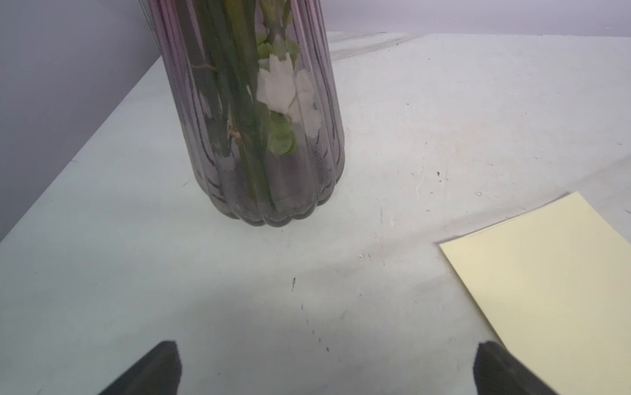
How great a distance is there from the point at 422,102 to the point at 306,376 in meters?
0.231

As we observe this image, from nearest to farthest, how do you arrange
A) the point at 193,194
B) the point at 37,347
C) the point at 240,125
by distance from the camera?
1. the point at 240,125
2. the point at 37,347
3. the point at 193,194

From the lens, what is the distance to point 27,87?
0.258 metres

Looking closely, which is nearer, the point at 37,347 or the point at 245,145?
the point at 245,145

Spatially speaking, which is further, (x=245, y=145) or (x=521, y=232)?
(x=521, y=232)

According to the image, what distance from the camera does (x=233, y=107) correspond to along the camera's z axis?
0.138 metres

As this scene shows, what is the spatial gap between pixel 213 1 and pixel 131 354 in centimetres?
16.5

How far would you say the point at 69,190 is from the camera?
24.2 centimetres

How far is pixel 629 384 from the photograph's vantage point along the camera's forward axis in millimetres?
132

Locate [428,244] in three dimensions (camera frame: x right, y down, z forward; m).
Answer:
(0.071, 0.027, 0.185)

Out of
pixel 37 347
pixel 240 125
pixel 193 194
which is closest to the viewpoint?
pixel 240 125

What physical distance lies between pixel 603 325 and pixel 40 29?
0.449m

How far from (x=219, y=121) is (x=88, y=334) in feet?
0.438

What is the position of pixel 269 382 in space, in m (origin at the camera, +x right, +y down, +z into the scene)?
(-0.022, 0.084, 0.151)

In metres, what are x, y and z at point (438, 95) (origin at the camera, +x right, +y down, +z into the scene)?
(0.118, -0.092, 0.278)

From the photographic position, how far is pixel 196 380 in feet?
0.508

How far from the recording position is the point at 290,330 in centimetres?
16.4

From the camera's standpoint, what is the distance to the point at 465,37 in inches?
13.53

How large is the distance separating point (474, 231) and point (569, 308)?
0.059m

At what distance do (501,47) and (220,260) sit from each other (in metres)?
0.355

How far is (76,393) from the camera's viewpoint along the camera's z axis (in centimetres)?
15.7

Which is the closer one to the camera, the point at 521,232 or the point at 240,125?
the point at 240,125

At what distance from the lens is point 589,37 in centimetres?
32.4
